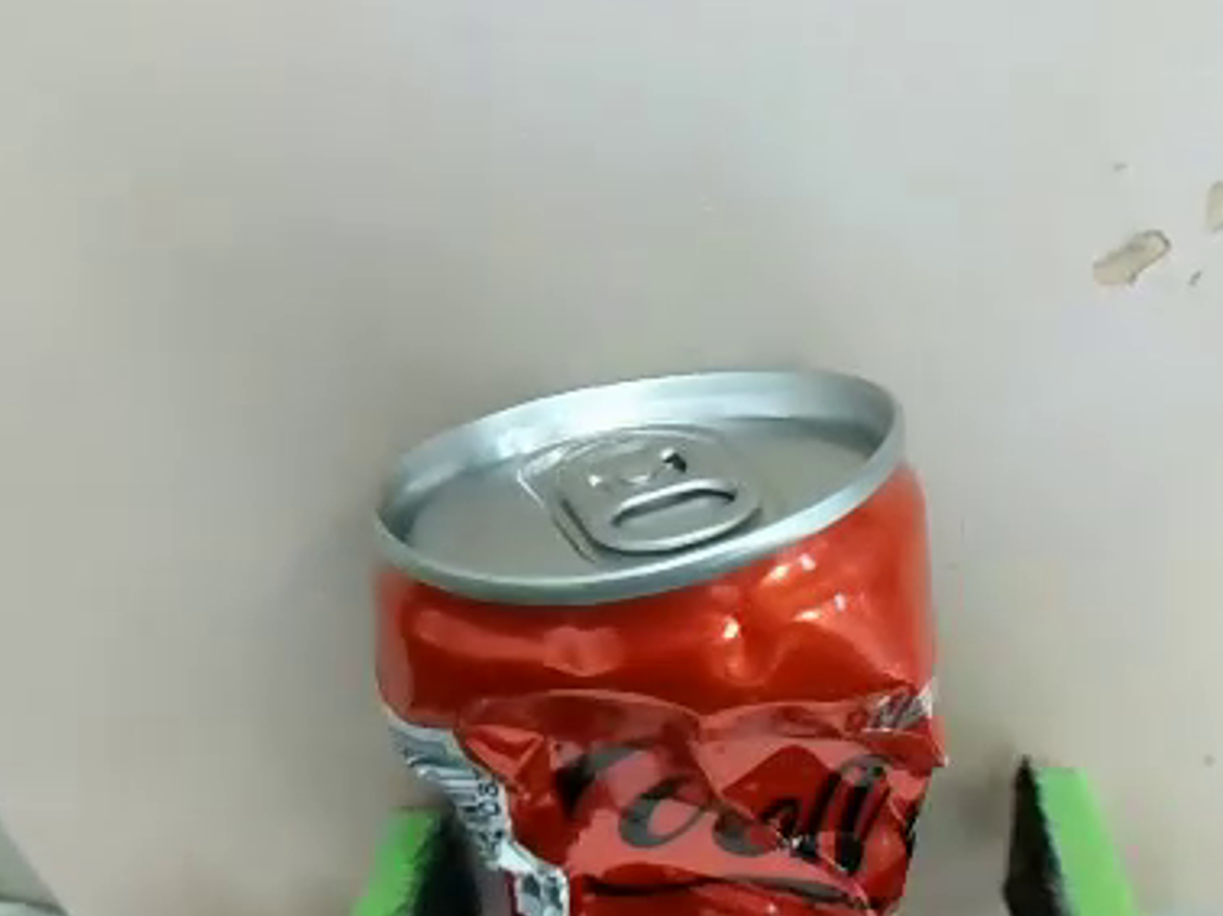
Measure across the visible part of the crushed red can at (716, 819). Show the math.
True size ≈ 4.1 cm
Endpoints: (471, 839), (922, 803)
Size in pixels = √((922 − 471)² + (839 − 803)²) = 452 px
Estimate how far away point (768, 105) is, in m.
0.12
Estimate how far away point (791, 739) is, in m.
0.09
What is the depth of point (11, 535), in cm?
14.2
